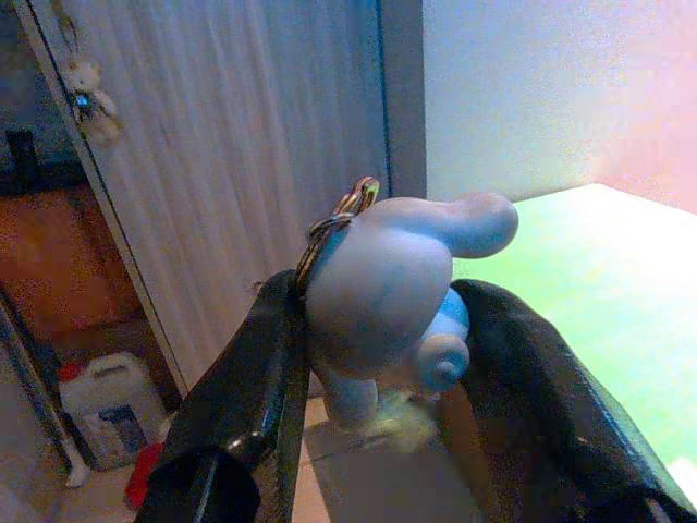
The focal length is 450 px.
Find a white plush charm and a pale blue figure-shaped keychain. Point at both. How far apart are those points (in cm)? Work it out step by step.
White plush charm: pixel (93, 106), depth ≈ 68.4 cm
Pale blue figure-shaped keychain: pixel (383, 307), depth ≈ 7.7 cm
Gap in the image plane ≈ 47.3 cm
Depth gap = 68.4 - 7.7 = 60.7 cm
Straight-line distance = sqrt(gap in the image plane^2 + depth gap^2) = sqrt(47.3^2 + 60.7^2) = 77.0 cm
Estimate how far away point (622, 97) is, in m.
0.802
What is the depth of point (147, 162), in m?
0.749
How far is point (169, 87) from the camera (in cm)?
71.2
